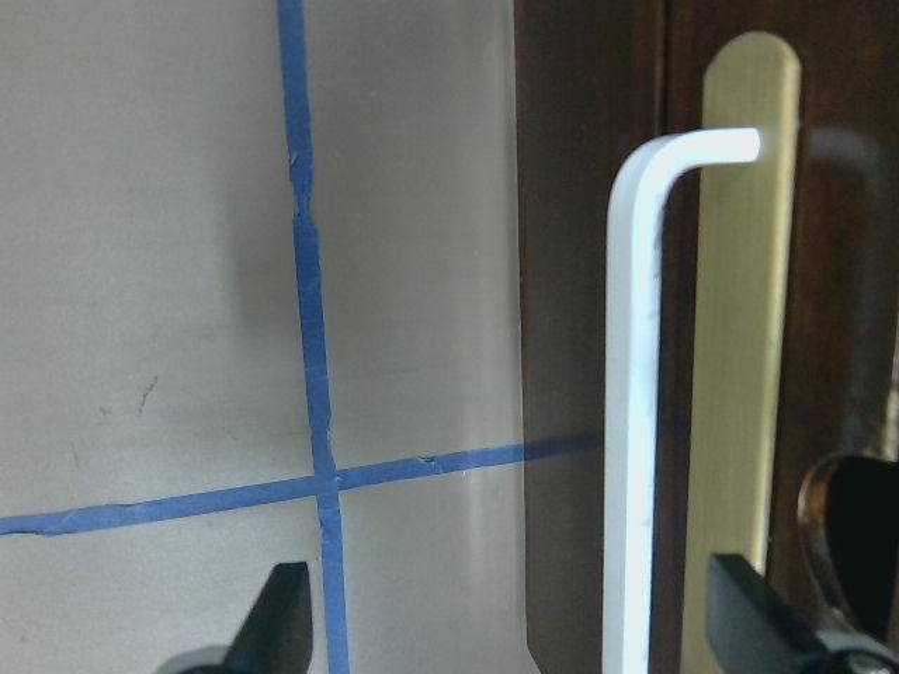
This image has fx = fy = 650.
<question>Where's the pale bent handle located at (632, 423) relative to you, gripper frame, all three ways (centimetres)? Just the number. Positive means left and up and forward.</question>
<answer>(-3.0, 3.8, -0.1)</answer>
